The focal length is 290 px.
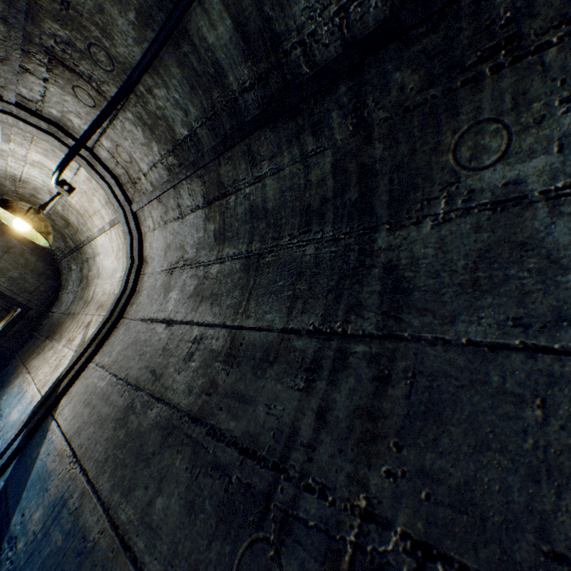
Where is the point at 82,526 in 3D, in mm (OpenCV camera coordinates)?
(-650, 773, 914)

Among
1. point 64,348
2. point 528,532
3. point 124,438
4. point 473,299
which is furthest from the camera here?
point 64,348

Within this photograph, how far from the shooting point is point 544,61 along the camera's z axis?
1.94 feet

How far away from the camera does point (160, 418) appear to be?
1.03 meters

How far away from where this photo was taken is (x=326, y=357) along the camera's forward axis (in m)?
0.75

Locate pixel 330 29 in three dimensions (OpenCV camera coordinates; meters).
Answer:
(0.13, -0.76, 0.85)

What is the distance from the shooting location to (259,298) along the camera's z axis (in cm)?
107

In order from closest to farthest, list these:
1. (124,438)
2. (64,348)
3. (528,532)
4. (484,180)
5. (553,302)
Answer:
(528,532) < (553,302) < (484,180) < (124,438) < (64,348)

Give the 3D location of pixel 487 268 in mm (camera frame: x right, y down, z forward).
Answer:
(422, -36, 596)

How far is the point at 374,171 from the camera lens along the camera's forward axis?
2.80 feet

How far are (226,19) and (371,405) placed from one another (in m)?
1.30

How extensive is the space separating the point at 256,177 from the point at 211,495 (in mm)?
1115

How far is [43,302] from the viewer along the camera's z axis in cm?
445

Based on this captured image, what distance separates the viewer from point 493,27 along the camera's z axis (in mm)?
633

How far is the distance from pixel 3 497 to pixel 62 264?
3.95 m

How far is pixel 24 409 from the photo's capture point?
2105 millimetres

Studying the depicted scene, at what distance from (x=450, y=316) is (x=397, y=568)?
438 millimetres

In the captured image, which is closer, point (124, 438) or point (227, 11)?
point (227, 11)

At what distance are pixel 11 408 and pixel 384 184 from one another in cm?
323

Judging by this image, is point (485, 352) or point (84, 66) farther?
point (84, 66)

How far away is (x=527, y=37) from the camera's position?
604 millimetres

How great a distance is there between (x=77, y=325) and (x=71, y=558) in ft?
7.97

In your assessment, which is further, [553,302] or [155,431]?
[155,431]
